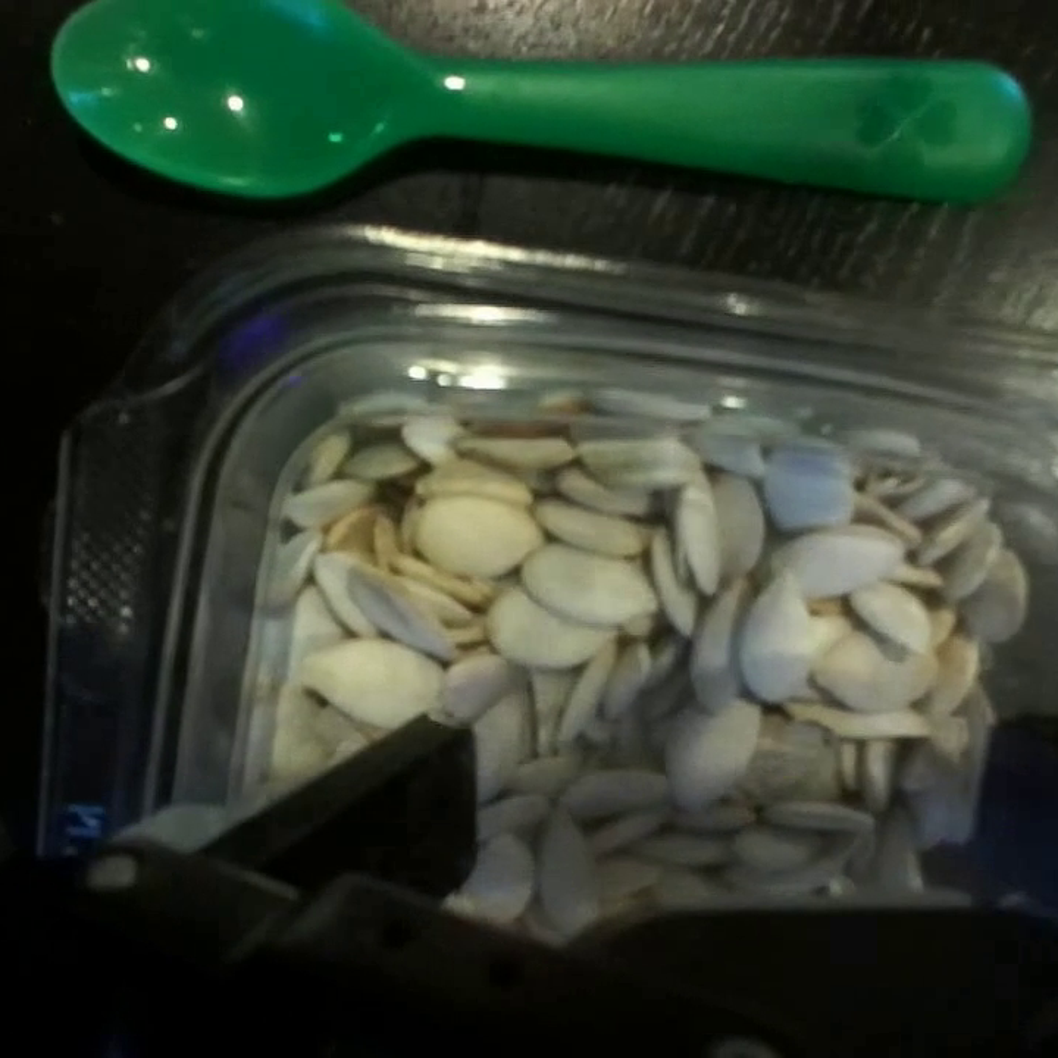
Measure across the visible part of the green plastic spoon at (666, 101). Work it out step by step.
Actual span ≈ 16.1 cm
Endpoints: (59, 98), (1029, 103)
Span in pixels = √((1029 − 59)² + (103 − 98)²) = 970 px
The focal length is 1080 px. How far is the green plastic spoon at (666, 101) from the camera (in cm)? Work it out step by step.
Depth = focal length × actual span ÷ span in pixels = 1080 × 16.1 ÷ 970 = 17.9 cm
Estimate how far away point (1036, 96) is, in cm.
19.0
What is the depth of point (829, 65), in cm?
18.2
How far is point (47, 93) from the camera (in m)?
0.181
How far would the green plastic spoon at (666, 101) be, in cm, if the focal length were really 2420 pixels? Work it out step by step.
Depth = focal length × actual span ÷ span in pixels = 2420 × 16.1 ÷ 970 = 40.2 cm
